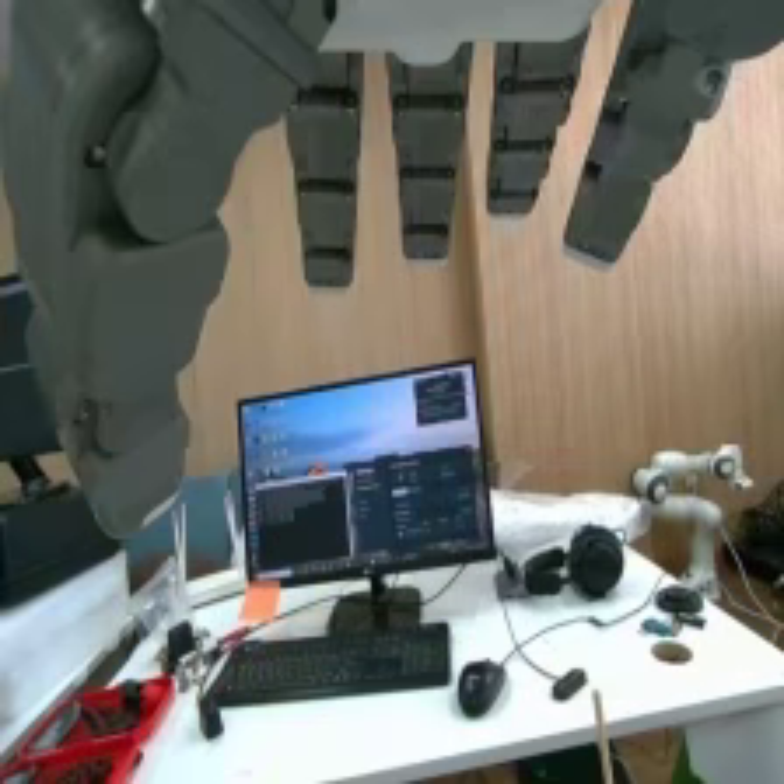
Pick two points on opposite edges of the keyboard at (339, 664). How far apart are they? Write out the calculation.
Actual span ≈ 43.5 cm
Edge pixels: (217, 676), (450, 654)
Span in pixels = √((450 - 217)² + (676 - 654)²) = 234 px
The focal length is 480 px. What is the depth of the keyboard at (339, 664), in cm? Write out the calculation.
Depth = focal length × actual span / span in pixels = 480 × 43.5 / 234 = 89.2 cm
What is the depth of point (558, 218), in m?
2.552
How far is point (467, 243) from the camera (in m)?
2.773
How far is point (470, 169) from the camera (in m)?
2.640
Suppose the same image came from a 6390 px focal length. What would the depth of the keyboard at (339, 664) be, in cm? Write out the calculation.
Depth = focal length × actual span / span in pixels = 6390 × 43.5 / 234 = 1187.9 cm
